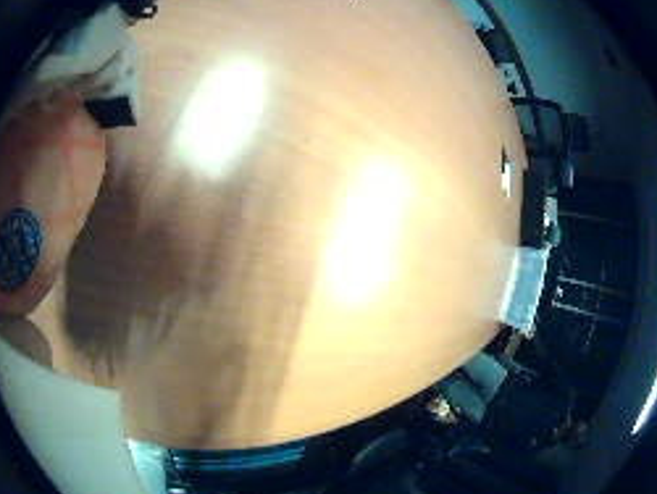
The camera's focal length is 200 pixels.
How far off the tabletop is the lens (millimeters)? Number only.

154

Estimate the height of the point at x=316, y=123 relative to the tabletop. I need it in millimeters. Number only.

0

